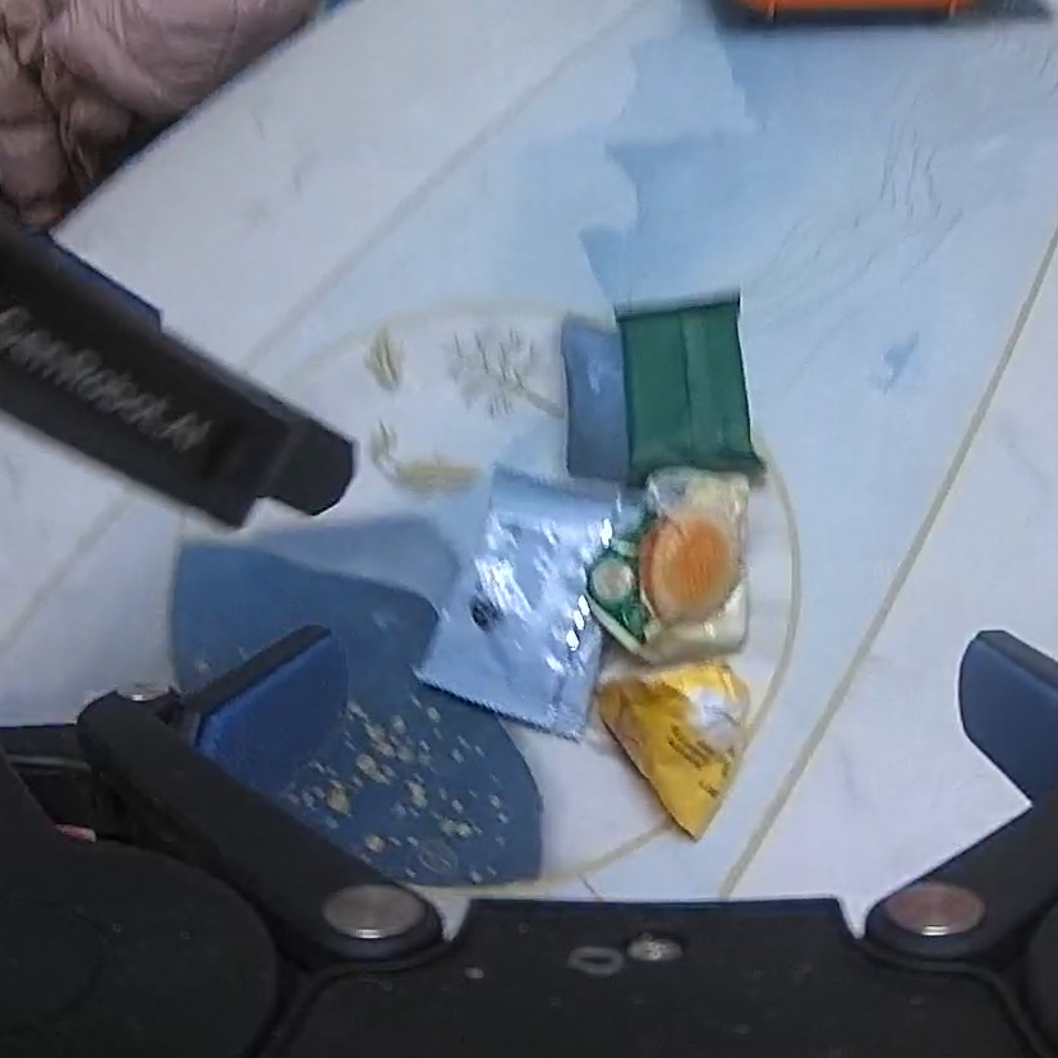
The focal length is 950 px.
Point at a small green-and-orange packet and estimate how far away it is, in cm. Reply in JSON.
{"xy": [686, 562], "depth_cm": 31.0}
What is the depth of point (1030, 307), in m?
0.41
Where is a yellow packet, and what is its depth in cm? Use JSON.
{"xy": [680, 727], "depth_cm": 26.6}
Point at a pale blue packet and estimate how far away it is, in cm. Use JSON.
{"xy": [528, 601], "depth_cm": 31.8}
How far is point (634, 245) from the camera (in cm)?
43.7
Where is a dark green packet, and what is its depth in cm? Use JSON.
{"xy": [686, 372], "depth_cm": 37.9}
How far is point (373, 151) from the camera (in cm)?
48.4
